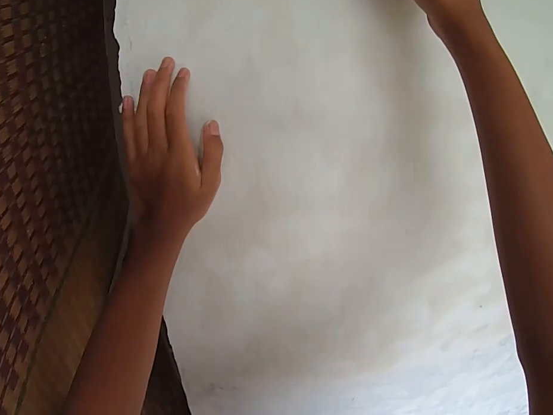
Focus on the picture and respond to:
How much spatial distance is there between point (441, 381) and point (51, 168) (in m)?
0.77

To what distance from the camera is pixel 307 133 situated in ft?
1.19

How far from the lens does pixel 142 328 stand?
0.33 m

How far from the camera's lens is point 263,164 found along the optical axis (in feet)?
1.24

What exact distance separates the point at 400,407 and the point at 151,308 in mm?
614

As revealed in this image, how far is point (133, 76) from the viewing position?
1.044 ft

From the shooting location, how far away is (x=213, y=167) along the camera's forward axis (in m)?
0.35

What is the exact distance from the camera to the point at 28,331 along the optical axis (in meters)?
0.26

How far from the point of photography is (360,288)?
1.543 feet

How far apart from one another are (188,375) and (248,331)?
6.20 inches

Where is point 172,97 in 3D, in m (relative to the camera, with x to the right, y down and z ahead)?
(-0.094, -0.100, 0.314)

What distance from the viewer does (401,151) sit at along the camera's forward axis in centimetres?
38.2

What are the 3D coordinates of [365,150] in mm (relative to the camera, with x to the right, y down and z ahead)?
(95, -60, 378)

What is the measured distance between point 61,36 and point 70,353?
36.5 cm

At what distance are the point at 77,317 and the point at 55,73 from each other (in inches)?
11.21

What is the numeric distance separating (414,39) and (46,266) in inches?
17.23

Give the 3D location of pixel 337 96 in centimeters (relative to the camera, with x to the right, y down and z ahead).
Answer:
(6.0, -11.0, 34.7)

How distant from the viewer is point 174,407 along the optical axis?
776mm
